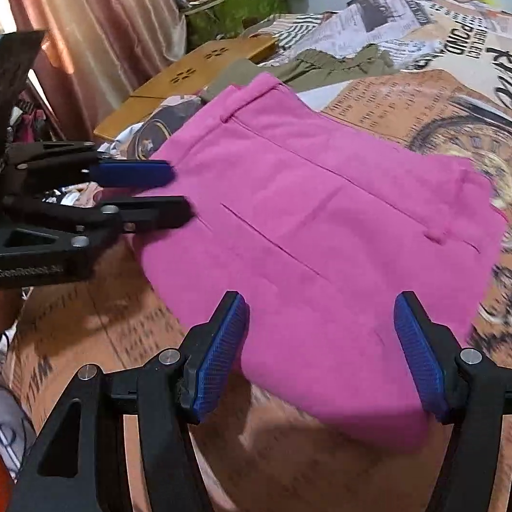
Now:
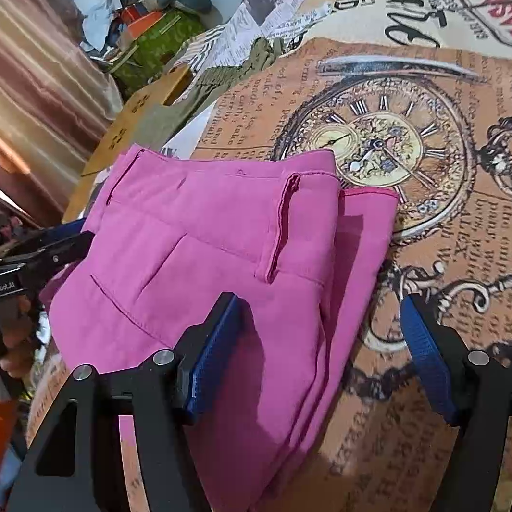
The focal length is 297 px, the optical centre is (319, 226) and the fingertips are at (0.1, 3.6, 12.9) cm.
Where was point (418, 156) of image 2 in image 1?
out of view
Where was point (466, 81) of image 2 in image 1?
out of view
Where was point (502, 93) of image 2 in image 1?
out of view
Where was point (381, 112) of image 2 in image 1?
[491, 153]
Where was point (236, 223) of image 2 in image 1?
[404, 190]
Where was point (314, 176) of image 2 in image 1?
[480, 177]
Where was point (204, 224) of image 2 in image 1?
[370, 182]
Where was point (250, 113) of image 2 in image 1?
[382, 106]
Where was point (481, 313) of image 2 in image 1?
out of view
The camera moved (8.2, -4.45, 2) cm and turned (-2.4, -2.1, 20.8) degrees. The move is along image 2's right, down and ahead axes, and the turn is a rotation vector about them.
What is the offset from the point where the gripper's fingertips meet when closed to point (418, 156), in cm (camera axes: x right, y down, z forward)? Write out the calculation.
Match in image 1: out of view, so can't triangulate
Depth: about 17.5 cm
Right of the camera: about 6.3 cm
Down from the camera: about -4.4 cm
Offset = (right, down, depth) - fingertips = (6.3, -4.4, 17.5) - (0.1, 3.6, 12.9) = (6.2, -8.0, 4.6) cm
Would closing now pinch that exact spot? no
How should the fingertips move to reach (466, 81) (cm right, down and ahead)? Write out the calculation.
Match in image 1: out of view, so can't triangulate
Depth: about 18.4 cm
Right of the camera: about 11.1 cm
Down from the camera: about -11.0 cm
Offset = (right, down, depth) - fingertips = (11.1, -11.0, 18.4) - (0.1, 3.6, 12.9) = (11.0, -14.6, 5.5) cm
Would closing now pinch that exact spot? no
